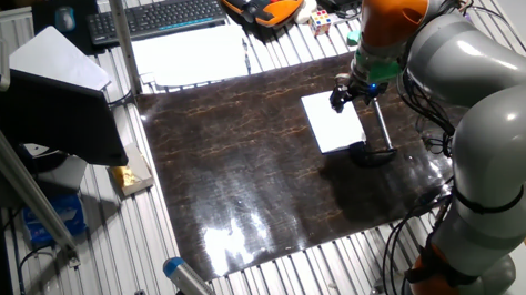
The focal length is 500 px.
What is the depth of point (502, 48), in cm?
81.6
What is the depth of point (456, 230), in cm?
89.1
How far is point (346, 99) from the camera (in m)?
1.269
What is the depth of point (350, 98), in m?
1.262
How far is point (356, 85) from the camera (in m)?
1.213
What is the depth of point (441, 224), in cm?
94.4
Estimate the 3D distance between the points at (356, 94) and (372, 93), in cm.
5.1
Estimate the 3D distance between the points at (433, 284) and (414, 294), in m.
0.054
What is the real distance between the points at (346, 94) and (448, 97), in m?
0.437
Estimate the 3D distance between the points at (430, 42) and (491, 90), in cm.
12.9
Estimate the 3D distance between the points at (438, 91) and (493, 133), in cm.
17.7
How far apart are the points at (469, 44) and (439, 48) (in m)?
0.047
